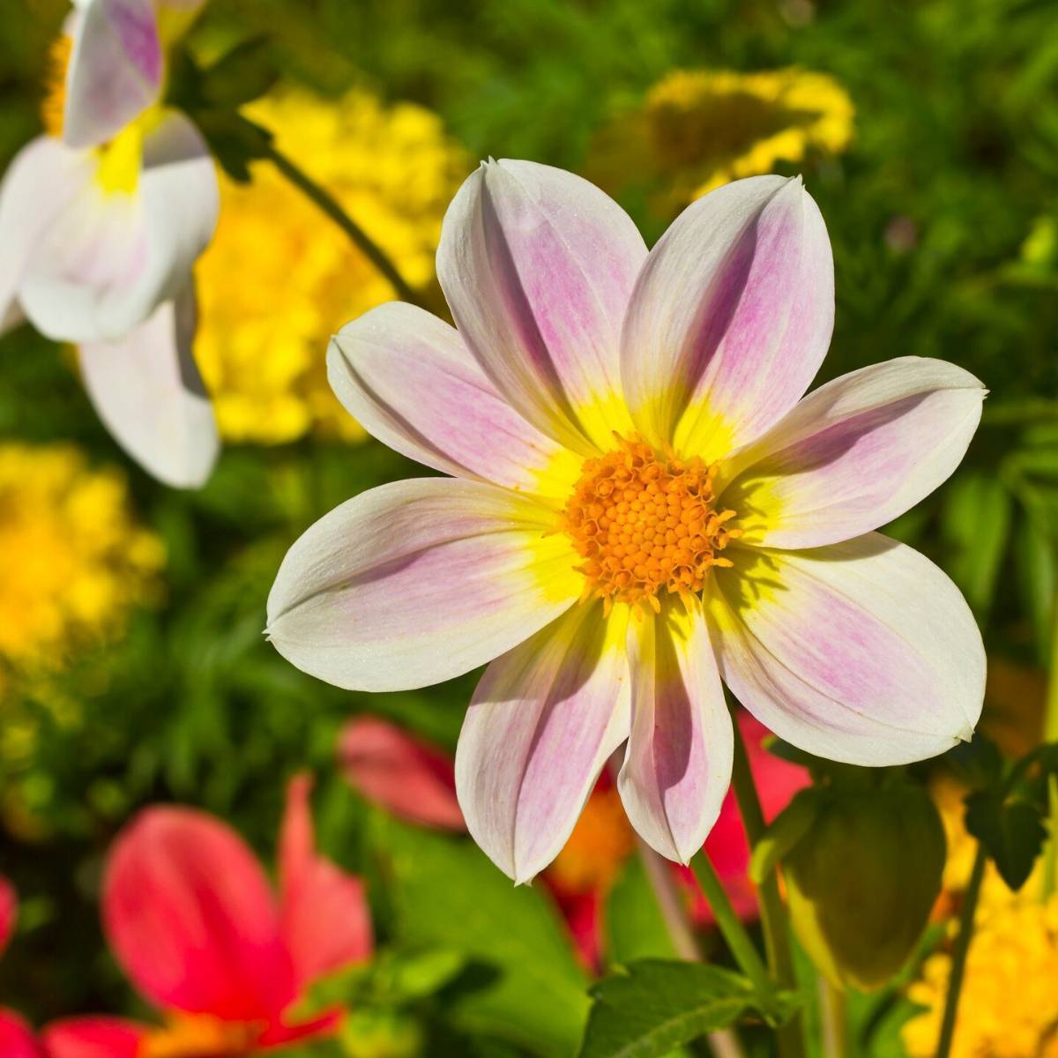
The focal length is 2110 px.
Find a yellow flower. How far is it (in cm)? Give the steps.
Pixel: (313, 259)
Edges: (227, 437), (390, 107)
Size in pixels = sqrt((390 - 227)^2 + (437 - 107)^2) = 368 px
Physical size: about 6.5 cm
Distance from the camera = focal length * physical size / size in pixels = 2110 * 6.5 / 368 = 37.3 cm
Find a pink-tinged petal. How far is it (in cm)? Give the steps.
Pixel: (418, 584)
Edges: (270, 622), (570, 546)
Size in pixels = sqrt((570 - 270)^2 + (622 - 546)^2) = 309 px
Physical size: about 3.2 cm
Distance from the camera = focal length * physical size / size in pixels = 2110 * 3.2 / 309 = 21.9 cm
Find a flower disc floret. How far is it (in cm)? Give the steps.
Pixel: (646, 524)
Edges: (585, 460), (704, 585)
Size in pixels = sqrt((704 - 585)^2 + (585 - 460)^2) = 173 px
Physical size: about 1.9 cm
Distance from the camera = focal length * physical size / size in pixels = 2110 * 1.9 / 173 = 23.2 cm
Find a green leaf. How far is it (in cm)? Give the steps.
Pixel: (488, 938)
Edges: (380, 815), (575, 1048)
Size in pixels = sqrt((575 - 380)^2 + (1048 - 815)^2) = 304 px
Physical size: about 4.9 cm
Distance from the camera = focal length * physical size / size in pixels = 2110 * 4.9 / 304 = 34.0 cm
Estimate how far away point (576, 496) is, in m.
0.230
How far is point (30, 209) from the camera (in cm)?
28.8
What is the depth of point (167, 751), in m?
0.384
